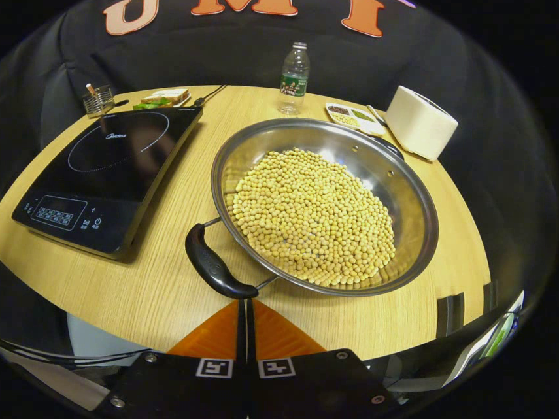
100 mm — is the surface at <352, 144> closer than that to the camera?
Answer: Nope.
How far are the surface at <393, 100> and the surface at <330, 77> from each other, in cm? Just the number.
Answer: 25.5
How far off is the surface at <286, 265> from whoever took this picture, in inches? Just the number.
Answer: 7.9
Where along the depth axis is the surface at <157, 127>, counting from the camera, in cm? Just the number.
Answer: 28.2
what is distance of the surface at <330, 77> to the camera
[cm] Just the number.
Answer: 59.1
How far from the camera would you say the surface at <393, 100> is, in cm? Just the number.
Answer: 47.3
